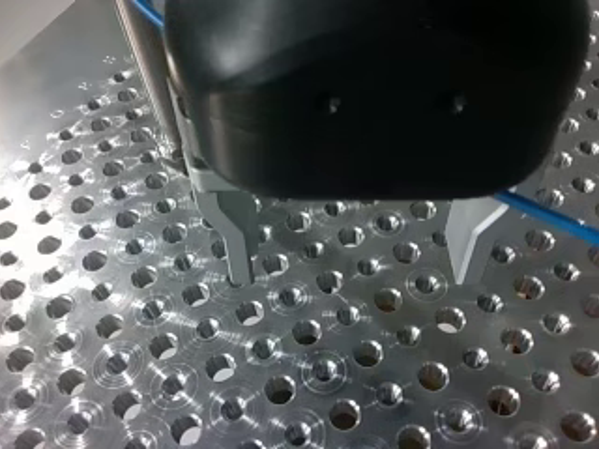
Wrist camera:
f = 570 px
Next: the point at <248, 405> or the upright post near <146, 72>, which is closer to the camera? the point at <248, 405>
closer to camera: the point at <53, 171> or the point at <141, 375>? the point at <141, 375>
Range to the point at <72, 236>? about 209 mm
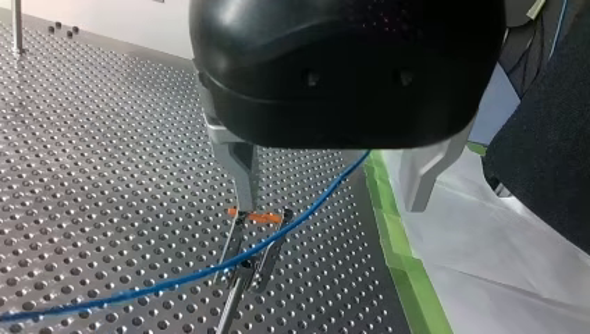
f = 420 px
Next: the point at <28, 92> or the point at <148, 14>, which is closer to the camera? the point at <28, 92>
Range to the point at <302, 209>? about 533 mm
